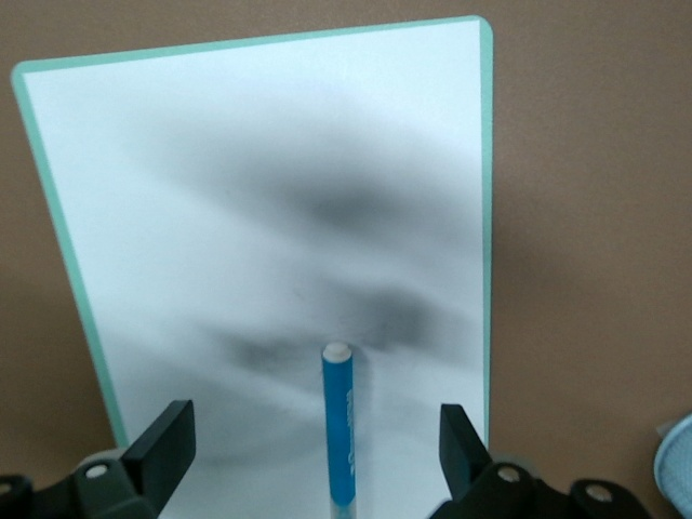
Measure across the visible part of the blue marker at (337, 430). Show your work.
Actual size ≈ 1.5 cm
Edges: (327, 431), (354, 430)
Size in the image = √((354 - 327)² + (431 - 430)²) = 27 px
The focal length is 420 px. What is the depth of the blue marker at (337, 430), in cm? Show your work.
Depth = focal length · actual size / size in the image = 420 · 1.5 / 27 = 23.3 cm
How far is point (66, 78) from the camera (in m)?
0.196
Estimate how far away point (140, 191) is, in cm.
21.0
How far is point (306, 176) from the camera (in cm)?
20.5
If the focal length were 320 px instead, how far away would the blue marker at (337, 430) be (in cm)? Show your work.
Depth = focal length · actual size / size in the image = 320 · 1.5 / 27 = 17.8 cm
